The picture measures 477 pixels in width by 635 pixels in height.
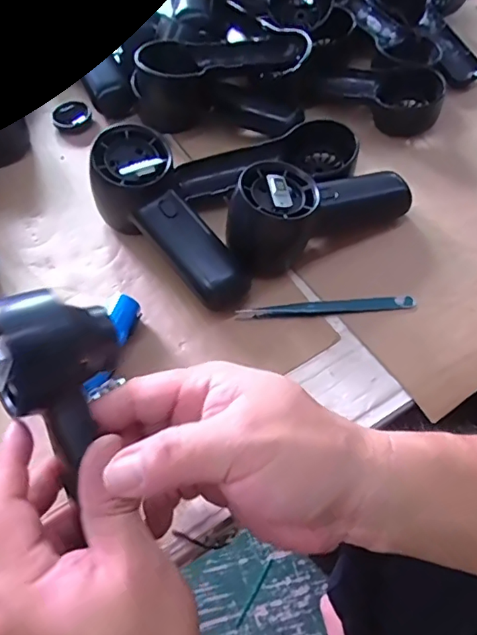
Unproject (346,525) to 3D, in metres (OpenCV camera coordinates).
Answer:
(0.049, 0.095, 0.233)

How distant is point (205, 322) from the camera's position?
367mm

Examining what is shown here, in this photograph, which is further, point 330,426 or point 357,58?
point 357,58

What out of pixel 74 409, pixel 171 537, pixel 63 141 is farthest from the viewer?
pixel 63 141

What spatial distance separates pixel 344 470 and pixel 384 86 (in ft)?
1.285

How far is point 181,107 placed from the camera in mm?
441

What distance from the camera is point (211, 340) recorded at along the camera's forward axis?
35.8 centimetres

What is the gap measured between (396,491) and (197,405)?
0.098 meters

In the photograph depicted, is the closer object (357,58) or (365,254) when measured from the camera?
(365,254)

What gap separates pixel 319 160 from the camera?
441 millimetres

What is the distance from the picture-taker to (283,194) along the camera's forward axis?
348 millimetres

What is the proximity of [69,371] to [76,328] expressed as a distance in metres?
0.021

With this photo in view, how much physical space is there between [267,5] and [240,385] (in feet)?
1.394

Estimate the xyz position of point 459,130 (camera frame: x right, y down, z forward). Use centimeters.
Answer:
(20.5, -17.3, 47.3)

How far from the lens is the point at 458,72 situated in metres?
0.508

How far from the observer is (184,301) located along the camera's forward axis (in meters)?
0.376

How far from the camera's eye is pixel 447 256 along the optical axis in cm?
40.0

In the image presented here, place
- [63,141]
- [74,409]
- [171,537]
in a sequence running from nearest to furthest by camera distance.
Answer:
[74,409]
[171,537]
[63,141]

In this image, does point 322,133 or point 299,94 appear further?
point 299,94

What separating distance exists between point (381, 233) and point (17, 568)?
334mm

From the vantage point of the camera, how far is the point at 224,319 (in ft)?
1.210

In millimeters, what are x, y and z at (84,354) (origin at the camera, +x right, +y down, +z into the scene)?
(-75, 18, 249)

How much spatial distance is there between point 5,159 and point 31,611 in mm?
376
